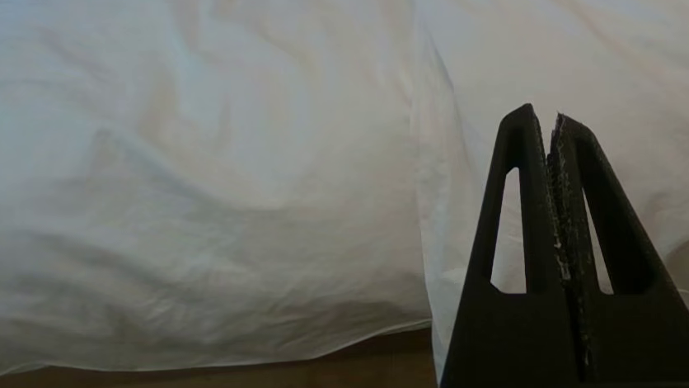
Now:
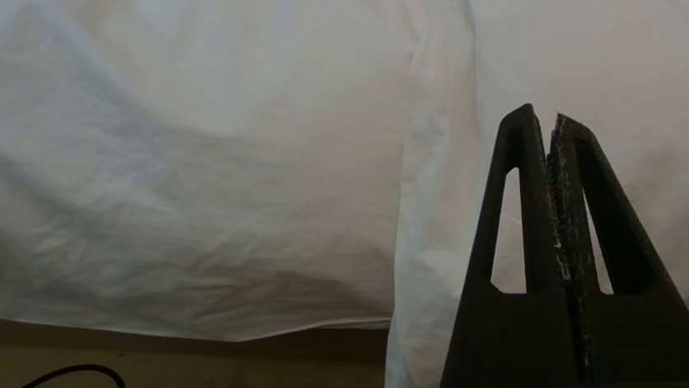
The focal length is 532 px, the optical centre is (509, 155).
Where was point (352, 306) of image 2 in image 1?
[399, 317]
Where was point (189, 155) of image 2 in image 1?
[252, 228]
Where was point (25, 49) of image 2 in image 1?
[108, 166]
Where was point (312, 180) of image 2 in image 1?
[351, 230]
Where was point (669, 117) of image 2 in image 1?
[616, 139]
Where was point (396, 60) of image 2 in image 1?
[397, 125]
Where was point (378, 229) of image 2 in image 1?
[408, 258]
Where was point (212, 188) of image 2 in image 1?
[275, 250]
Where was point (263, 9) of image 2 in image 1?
[282, 97]
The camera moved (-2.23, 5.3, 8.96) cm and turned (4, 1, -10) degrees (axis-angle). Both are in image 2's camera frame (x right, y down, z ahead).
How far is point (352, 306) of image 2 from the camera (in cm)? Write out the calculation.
In image 1: (399, 317)
Lens distortion: small
Without the rotation = (399, 317) rotated by (-4, -1, 10) degrees = (356, 336)
Shift in y = 336 - 306 = 30 px
Pixels from centre = 336 - 155 = 181 px
Depth = (focal length * move down - pixels from centre * move ahead) / shift = (532 * 5.3 - 181 * 8.96) / 30 = (2819.6 - 1621.76) / 30 = 1197.84 / 30 = 39.9 cm
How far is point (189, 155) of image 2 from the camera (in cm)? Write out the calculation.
In image 1: (252, 228)
Lens distortion: small
Without the rotation = (252, 228) rotated by (-4, -1, 10) degrees = (226, 219)
Shift in y = 219 - 155 = 64 px
Pixels from centre = 219 - 155 = 64 px
Depth = (focal length * move down - pixels from centre * move ahead) / shift = (532 * 5.3 - 64 * 8.96) / 64 = (2819.6 - 573.44) / 64 = 2246.16 / 64 = 35.1 cm
